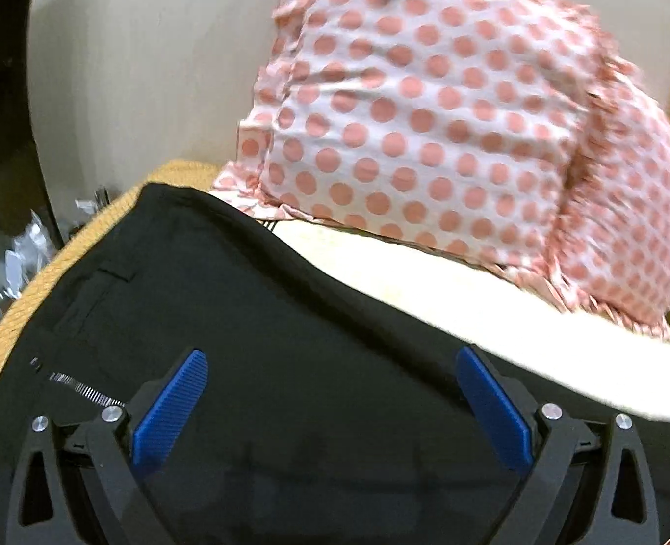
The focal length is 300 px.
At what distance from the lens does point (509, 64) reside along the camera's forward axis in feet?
0.810

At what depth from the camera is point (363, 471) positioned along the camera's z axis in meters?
0.157

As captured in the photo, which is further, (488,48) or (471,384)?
(488,48)

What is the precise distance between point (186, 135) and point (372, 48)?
1.169 ft

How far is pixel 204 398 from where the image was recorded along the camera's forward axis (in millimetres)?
175

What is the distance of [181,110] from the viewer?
0.417 m

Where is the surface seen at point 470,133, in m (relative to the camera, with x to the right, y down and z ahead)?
(0.152, -0.155, 0.288)

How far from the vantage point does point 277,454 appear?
0.159 m

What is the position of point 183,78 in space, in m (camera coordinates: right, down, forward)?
(-0.252, -0.322, 0.380)

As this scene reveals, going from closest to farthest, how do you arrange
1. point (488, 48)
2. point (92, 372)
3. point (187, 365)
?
1. point (187, 365)
2. point (92, 372)
3. point (488, 48)

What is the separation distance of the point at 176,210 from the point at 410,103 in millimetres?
287

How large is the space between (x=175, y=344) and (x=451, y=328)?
24.6 centimetres

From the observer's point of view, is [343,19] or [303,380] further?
[343,19]

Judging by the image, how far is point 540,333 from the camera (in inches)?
11.52

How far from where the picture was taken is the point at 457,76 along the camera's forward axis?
0.866 ft

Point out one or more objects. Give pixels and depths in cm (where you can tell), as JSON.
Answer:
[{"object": "zipper", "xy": [84, 389]}, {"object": "pink polka-dot pillows", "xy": [432, 107], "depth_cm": 28.1}]

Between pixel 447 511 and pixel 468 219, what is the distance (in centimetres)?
30.1

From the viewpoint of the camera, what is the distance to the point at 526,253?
1.141ft
